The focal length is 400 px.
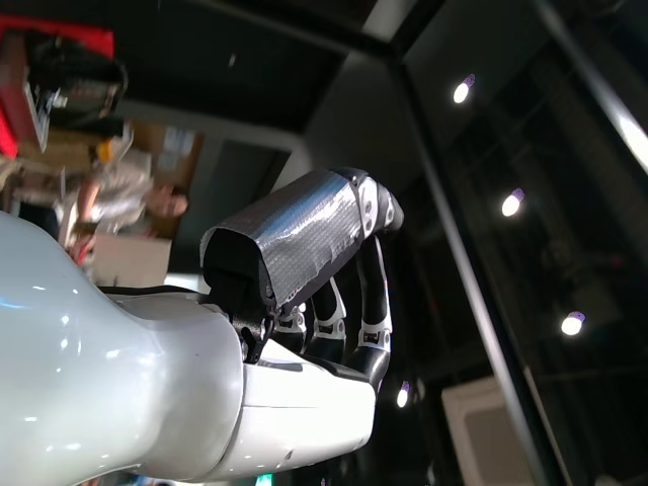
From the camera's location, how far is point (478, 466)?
114.77 inches

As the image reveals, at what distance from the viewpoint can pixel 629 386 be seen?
2.496 m

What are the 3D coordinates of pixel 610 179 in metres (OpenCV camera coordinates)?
(1.893, -0.447, 2.659)

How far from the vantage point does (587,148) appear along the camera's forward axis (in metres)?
2.782

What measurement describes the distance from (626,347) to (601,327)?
0.575 ft

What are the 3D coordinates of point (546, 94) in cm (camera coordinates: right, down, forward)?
(167.2, -115.8, 303.4)

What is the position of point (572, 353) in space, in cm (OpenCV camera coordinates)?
(171.9, 75.2, 278.6)

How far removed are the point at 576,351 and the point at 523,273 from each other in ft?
2.151

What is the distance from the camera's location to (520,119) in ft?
10.453

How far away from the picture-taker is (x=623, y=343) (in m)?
2.536

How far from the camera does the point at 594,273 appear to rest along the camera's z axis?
269.9cm

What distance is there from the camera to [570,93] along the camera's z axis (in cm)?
289.2

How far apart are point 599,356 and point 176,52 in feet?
11.592

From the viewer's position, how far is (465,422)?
3.050 meters

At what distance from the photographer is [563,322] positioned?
285.0 centimetres
